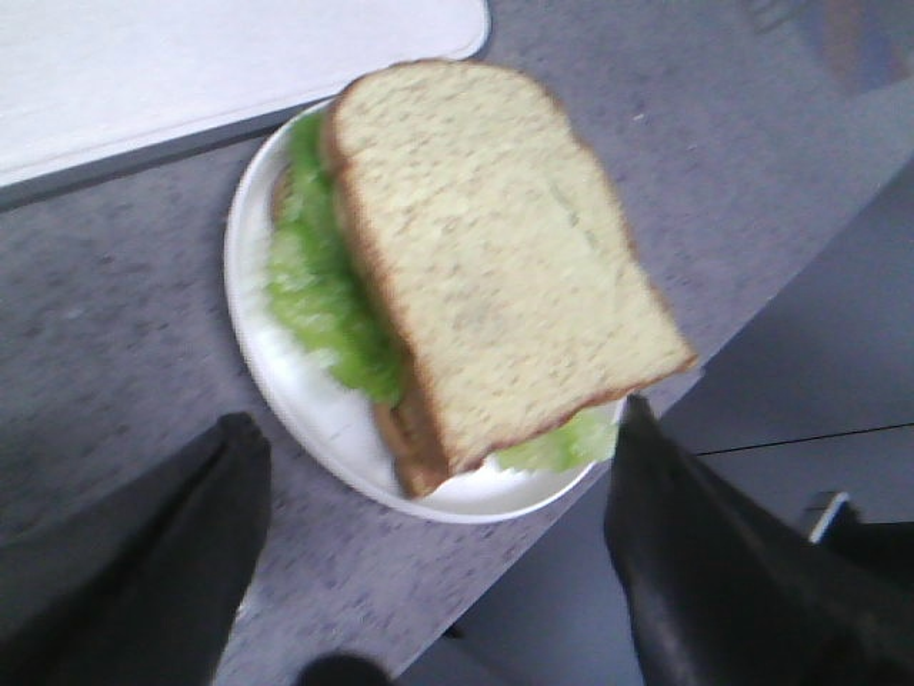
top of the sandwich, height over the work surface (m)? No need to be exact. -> Its top is 0.07 meters up.
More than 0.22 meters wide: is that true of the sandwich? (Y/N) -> N.
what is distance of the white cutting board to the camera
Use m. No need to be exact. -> Approximately 0.24 meters.
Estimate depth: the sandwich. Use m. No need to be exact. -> 0.23 meters.
